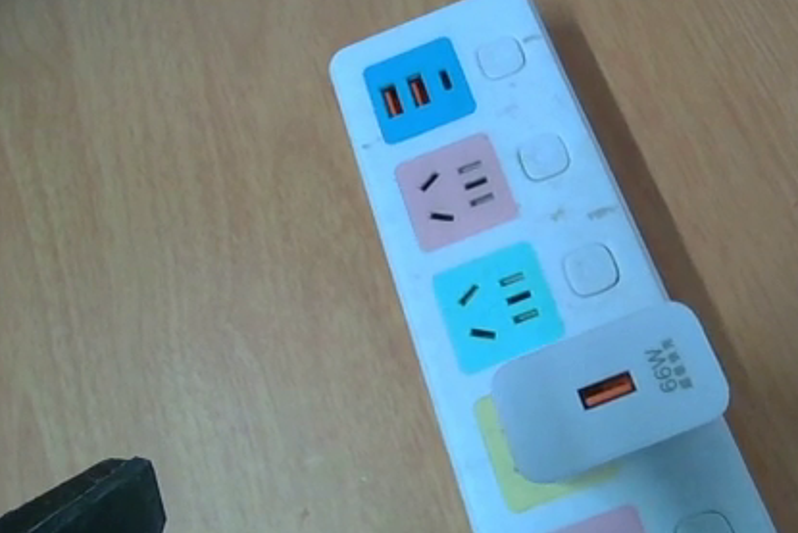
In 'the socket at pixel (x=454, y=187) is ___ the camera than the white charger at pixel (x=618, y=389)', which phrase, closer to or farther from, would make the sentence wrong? closer to
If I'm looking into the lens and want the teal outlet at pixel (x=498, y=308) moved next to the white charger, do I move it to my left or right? left
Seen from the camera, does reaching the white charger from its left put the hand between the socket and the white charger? yes
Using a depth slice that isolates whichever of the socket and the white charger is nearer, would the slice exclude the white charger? no
